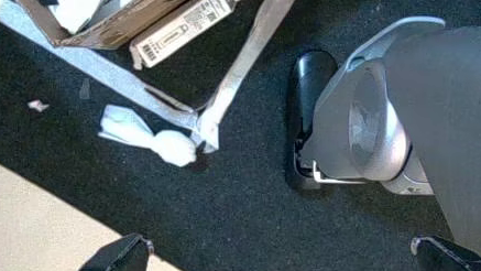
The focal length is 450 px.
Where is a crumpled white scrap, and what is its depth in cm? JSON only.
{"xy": [152, 138], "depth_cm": 61.5}
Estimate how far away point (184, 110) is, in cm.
61.5
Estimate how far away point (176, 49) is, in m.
0.566
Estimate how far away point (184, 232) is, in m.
0.674
